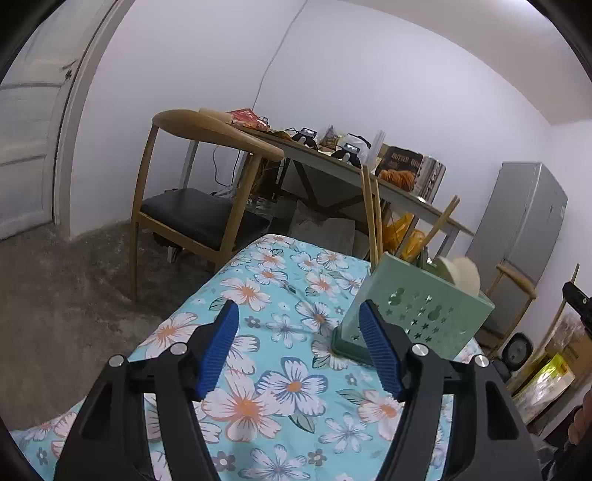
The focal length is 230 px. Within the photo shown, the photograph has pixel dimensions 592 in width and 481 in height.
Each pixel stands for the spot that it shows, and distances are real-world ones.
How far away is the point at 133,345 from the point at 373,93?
7.833ft

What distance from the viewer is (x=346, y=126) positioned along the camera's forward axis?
70.38 inches

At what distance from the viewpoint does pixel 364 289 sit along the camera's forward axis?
256 millimetres

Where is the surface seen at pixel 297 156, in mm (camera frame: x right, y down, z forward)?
(3, -316, 734)

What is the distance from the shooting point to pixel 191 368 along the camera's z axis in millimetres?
67

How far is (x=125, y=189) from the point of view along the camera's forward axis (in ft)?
3.584

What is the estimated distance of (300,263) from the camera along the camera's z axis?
44.2 centimetres

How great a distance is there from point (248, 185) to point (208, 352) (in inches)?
18.92

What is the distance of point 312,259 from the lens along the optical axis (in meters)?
0.475

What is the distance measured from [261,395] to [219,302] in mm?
121

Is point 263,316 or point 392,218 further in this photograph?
point 392,218

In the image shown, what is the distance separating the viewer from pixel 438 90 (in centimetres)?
144.0

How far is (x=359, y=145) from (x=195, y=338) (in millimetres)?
1418

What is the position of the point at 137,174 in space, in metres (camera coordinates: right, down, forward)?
(-1.010, -0.479, 1.133)

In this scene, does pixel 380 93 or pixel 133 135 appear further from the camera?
pixel 380 93

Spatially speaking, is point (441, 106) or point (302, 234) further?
point (441, 106)

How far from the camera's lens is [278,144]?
2.348 ft
